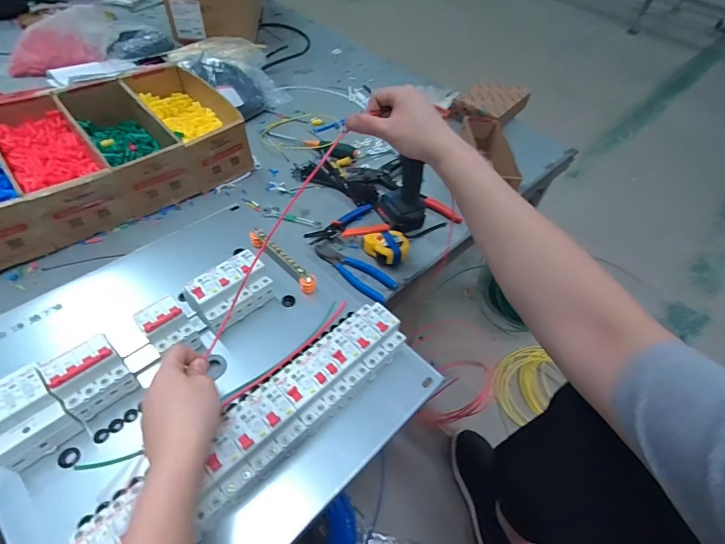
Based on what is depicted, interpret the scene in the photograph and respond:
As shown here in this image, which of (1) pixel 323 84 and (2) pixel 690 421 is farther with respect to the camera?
(1) pixel 323 84

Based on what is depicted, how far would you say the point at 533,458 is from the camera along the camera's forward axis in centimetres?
49.5

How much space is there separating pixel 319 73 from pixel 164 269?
87.1 cm

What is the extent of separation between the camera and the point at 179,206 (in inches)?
30.39

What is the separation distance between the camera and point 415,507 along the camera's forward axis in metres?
0.866

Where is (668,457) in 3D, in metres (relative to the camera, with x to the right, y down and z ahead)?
(0.220, 0.133, 0.280)

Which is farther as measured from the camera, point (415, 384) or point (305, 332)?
point (305, 332)

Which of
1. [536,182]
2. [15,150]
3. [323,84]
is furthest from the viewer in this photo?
[323,84]

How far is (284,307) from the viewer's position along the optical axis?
0.633m

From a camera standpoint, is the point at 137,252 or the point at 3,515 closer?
the point at 3,515

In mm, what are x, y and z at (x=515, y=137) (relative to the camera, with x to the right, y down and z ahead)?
(490, -429, 1246)

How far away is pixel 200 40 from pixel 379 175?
83.1cm

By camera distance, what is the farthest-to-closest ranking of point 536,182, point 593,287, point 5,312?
point 536,182, point 5,312, point 593,287

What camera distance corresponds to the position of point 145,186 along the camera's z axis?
705 millimetres

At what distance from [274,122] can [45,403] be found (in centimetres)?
80.0

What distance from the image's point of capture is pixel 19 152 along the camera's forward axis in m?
0.719

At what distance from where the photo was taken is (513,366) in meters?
1.107

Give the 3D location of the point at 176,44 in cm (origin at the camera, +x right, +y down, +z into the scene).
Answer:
(-60.1, -73.3, 125.6)

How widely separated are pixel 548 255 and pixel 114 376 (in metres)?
0.525

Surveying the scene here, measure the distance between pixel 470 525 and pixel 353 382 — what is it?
57.5 cm

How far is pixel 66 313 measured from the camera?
23.17 inches

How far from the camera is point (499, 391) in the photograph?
41.68 inches

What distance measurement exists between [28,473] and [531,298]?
0.596m
